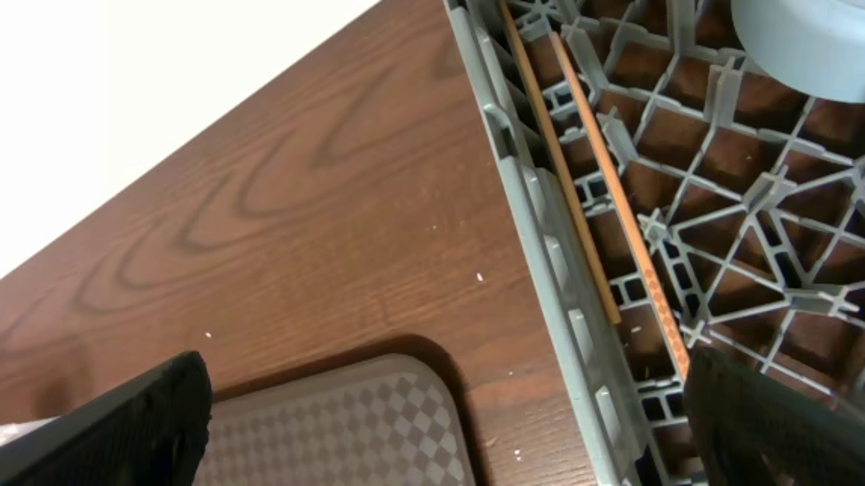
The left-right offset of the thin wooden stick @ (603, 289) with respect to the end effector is 9.9 centimeters to the right.
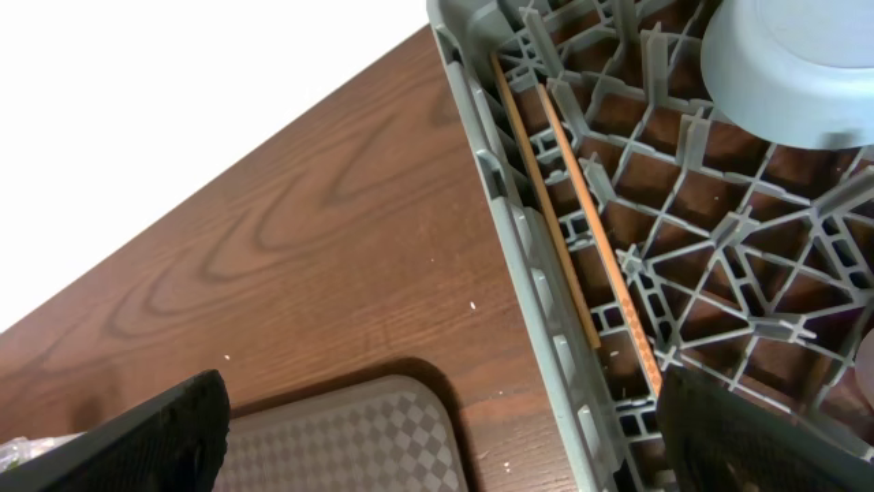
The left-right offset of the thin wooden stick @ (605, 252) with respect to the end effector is 11.3 centimeters to the right.
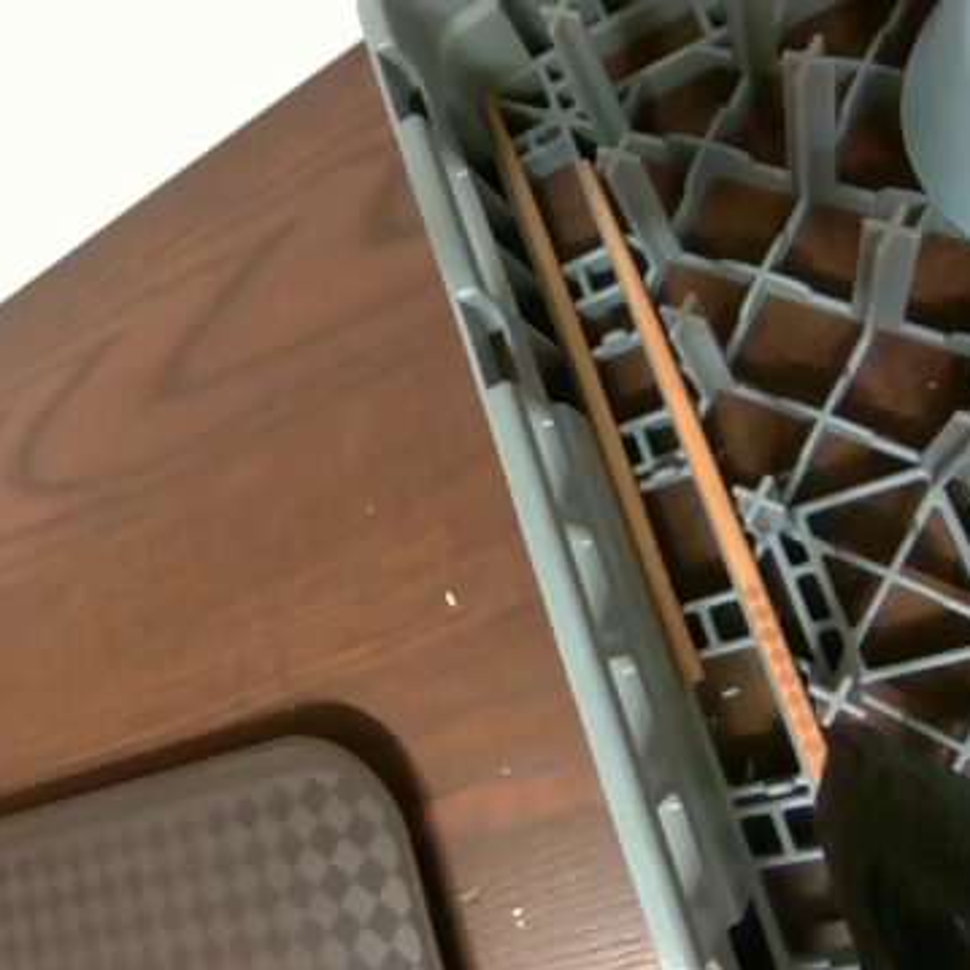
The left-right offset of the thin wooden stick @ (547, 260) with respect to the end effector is 6.4 centimeters to the right.
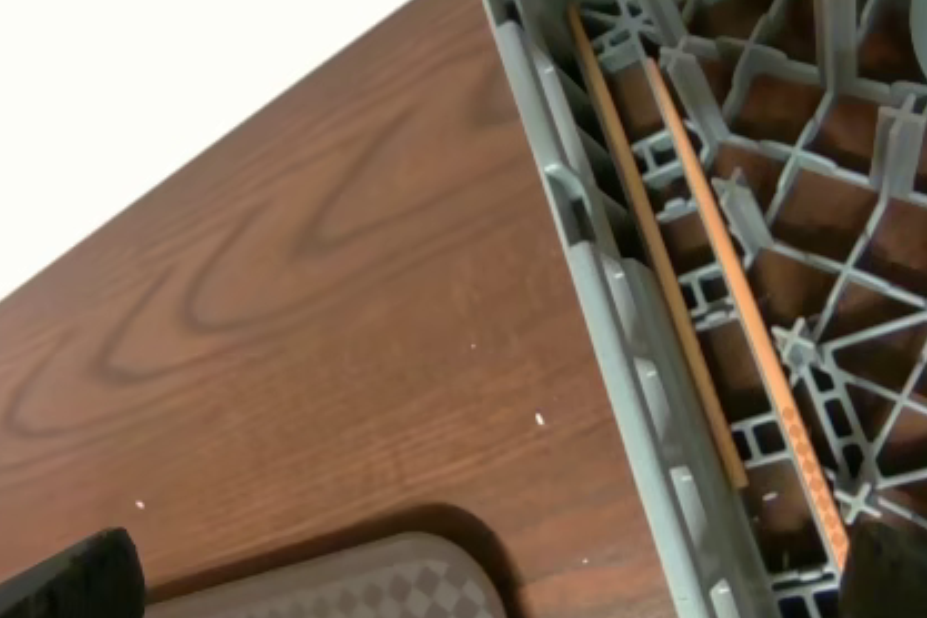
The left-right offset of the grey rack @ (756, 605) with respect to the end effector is 10.1 centimeters to the right.
